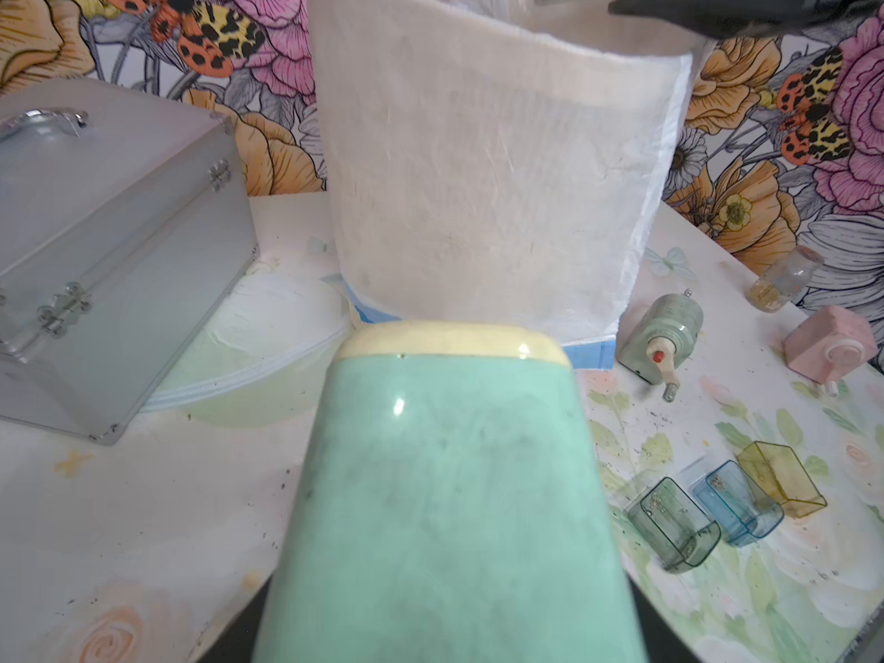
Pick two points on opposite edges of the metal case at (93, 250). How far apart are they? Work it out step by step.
Real size ≈ 30.4 cm
Opposite edges: (93, 80), (93, 439)
Size in pixels = 439 − 80 = 359 px
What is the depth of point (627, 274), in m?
0.26
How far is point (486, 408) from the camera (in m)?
0.07
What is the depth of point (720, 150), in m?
0.74
